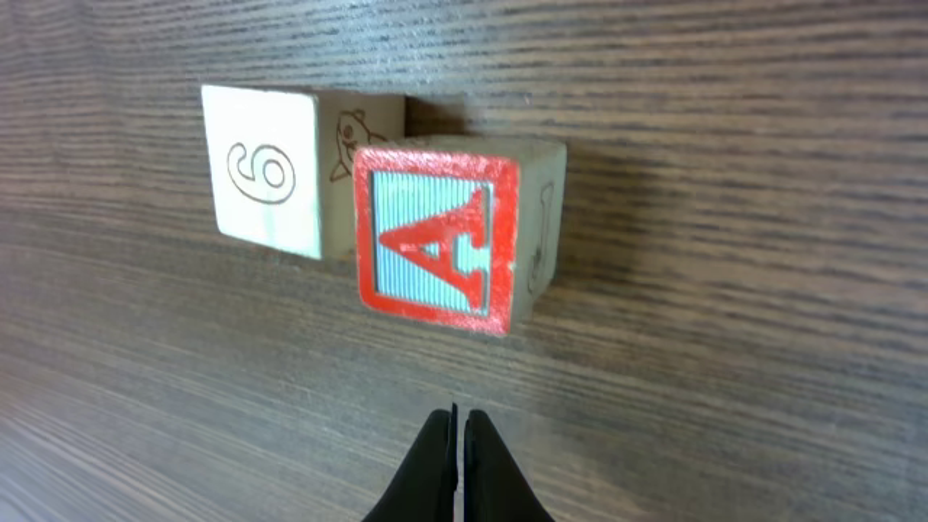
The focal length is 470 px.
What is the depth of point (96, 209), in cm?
17.0
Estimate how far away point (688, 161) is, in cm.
8.5
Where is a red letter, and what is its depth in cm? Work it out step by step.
Pixel: (461, 219)
Edge pixels: (432, 218), (473, 307)
Apparent size = √((473 − 432)² + (307 − 218)²) = 98 px
Physical size ≈ 1.6 cm
Distance from the camera = focal length × physical size / apparent size = 470 × 1.6 / 98 = 7.7 cm
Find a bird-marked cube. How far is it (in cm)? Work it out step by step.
Pixel: (284, 135)
Edge pixels: (296, 253), (303, 91)
Apparent size = √((303 − 296)² + (253 − 91)²) = 162 px
Physical size ≈ 3.0 cm
Distance from the camera = focal length × physical size / apparent size = 470 × 3.0 / 162 = 8.7 cm
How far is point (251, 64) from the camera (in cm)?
12.0
